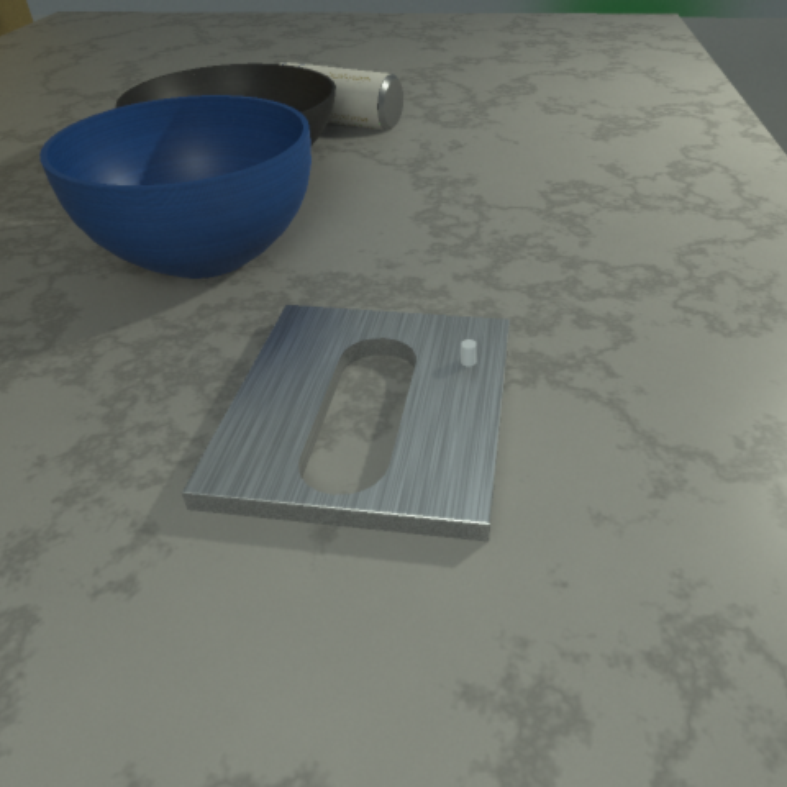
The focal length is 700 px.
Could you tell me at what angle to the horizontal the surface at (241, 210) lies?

80°

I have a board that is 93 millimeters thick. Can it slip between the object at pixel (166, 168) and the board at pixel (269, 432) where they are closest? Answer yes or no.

no

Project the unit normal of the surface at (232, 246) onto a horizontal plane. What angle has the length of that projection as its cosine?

31°

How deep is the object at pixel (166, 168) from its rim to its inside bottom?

85 millimeters

